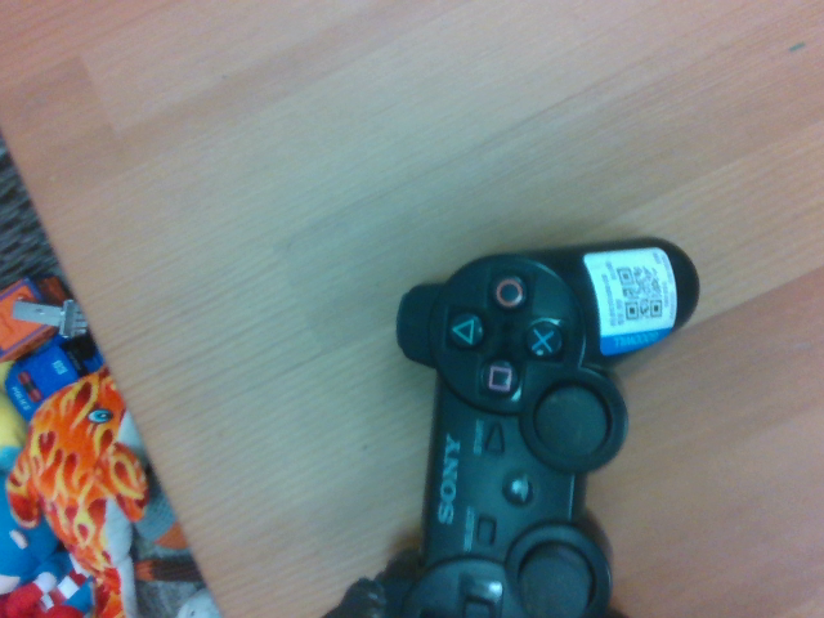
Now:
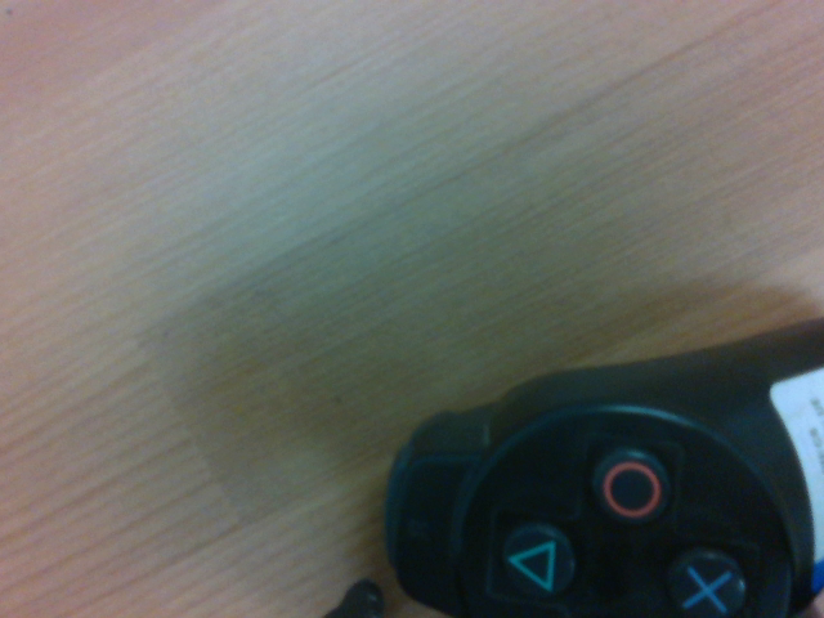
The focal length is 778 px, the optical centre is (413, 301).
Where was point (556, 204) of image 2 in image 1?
[499, 179]
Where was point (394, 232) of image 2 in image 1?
[412, 191]
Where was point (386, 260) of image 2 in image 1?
[408, 207]
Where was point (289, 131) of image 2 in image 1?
[359, 139]
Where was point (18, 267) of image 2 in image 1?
[218, 206]
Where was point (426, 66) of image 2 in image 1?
[432, 106]
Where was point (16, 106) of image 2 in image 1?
[222, 124]
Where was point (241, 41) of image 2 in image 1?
[337, 93]
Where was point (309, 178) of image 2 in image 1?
[369, 163]
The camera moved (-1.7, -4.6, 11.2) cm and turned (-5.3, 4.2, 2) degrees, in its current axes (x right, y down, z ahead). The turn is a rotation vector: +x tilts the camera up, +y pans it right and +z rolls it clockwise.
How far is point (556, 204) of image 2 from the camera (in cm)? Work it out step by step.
In image 1: (499, 179)
Lens distortion: small
With the camera's turn undone = (499, 179) rotated by (5.3, -4.2, -2) degrees = (437, 103)
Parallax in x = 437 − 556 = -119 px
Pixels from centre = 437 − 413 = 24 px
Depth = (focal length × move right − pixels from centre × move ahead) / parallax = (778 × (-1.7) − 24 × 11.2) / (-119) = (-1322.6 − 268.8) / (-119) = -1591.4 / (-119) = 13.4 cm
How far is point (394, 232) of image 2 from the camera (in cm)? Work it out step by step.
In image 1: (412, 191)
Lens distortion: small
With the camera's turn undone = (412, 191) rotated by (5.3, -4.2, -2) degrees = (349, 117)
Parallax in y = 117 − 232 = -115 px
Pixels from centre = 117 − 301 = -184 px
Depth = (focal length × move down − pixels from centre × move ahead) / parallax = (778 × (-4.6) − (-184) × 11.2) / (-115) = (-3578.8 − (-2060.8)) / (-115) = -1518 / (-115) = 13.2 cm
